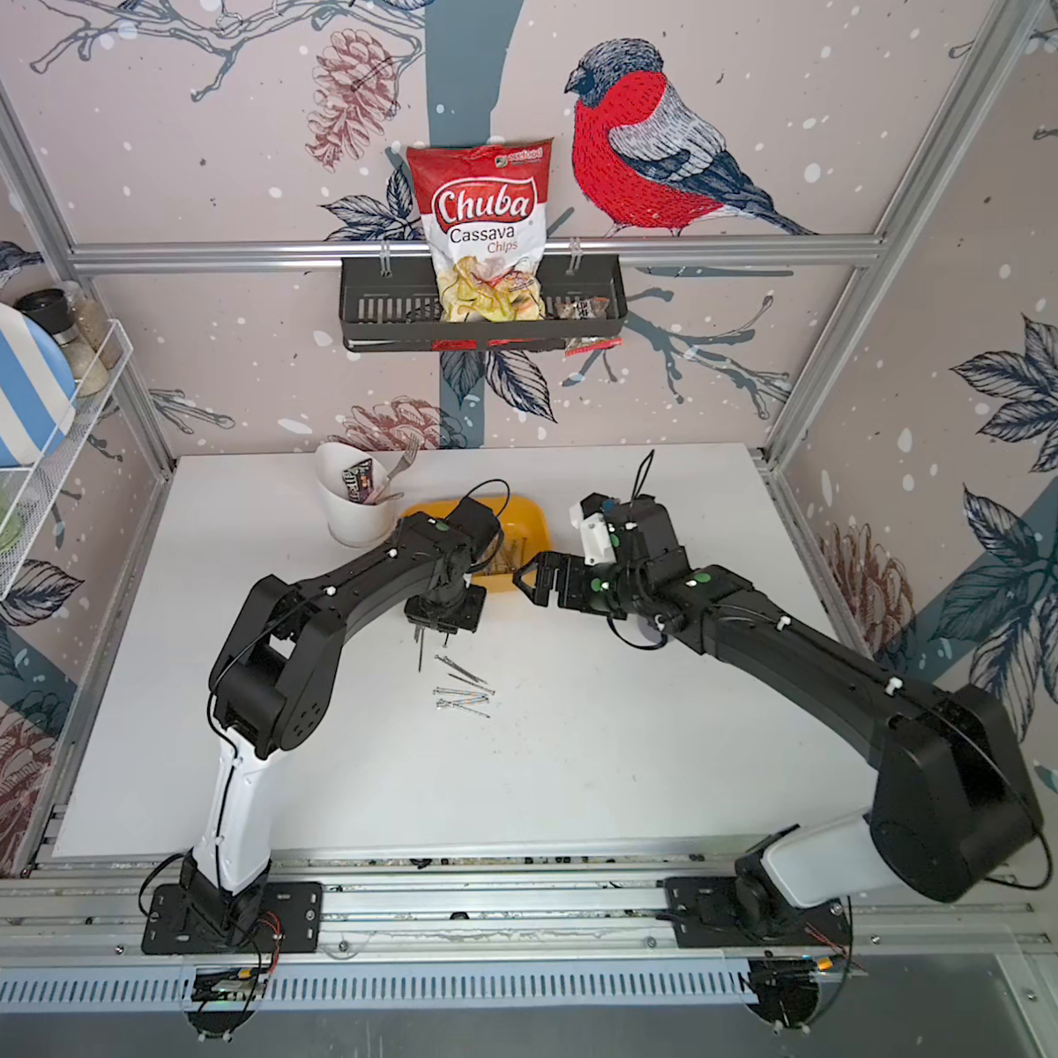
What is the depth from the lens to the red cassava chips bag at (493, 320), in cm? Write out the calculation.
Actual span: about 14.6 cm
Edges: (441, 321), (545, 318)
Apparent span = sqrt((545 - 441)^2 + (321 - 318)^2) = 104 px
Focal length: about 640 px
Depth = focal length * actual span / apparent span = 640 * 14.6 / 104 = 89.8 cm
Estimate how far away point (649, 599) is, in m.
0.654
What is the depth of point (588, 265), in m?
0.942
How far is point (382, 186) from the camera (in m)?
0.915
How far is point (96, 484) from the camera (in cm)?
106.8
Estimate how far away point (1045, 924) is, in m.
0.742
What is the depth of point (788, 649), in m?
0.535
